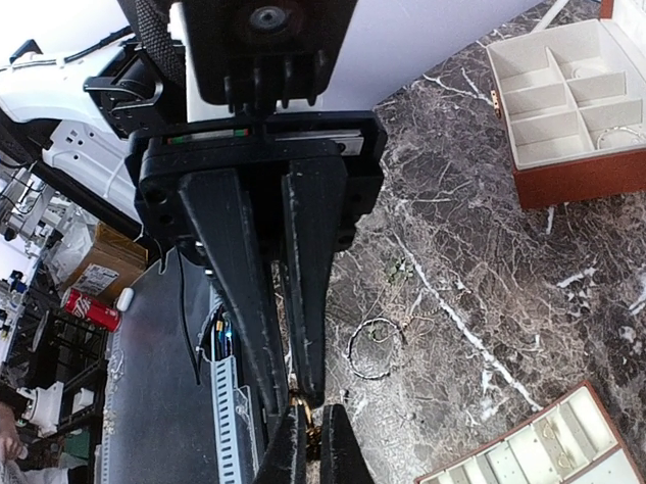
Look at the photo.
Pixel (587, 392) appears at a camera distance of 19.0 centimeters.
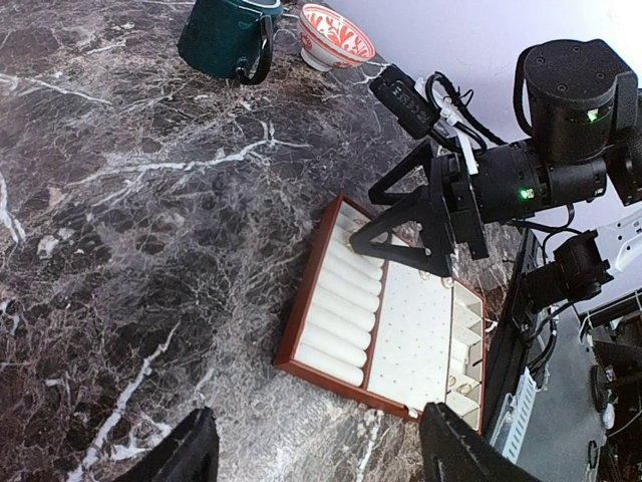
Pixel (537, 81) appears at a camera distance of 14.9 centimeters.
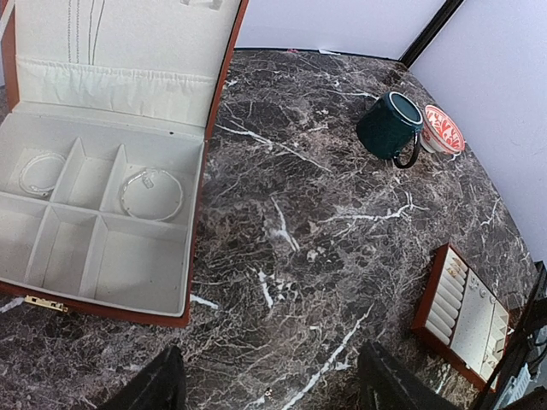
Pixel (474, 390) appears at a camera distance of 30.8 centimeters.
